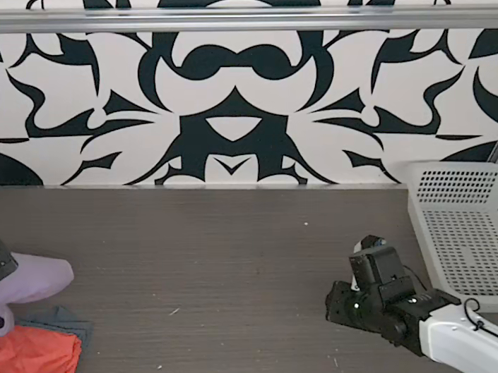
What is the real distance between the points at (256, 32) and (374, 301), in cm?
55.9
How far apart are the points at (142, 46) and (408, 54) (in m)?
0.512
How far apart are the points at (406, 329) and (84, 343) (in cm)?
56.9
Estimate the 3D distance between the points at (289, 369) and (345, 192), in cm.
47.8
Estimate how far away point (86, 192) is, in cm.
124.9
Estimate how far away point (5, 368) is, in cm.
89.0
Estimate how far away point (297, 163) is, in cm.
124.0
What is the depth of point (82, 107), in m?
1.124
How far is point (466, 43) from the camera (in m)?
1.018
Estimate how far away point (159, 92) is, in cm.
109.8
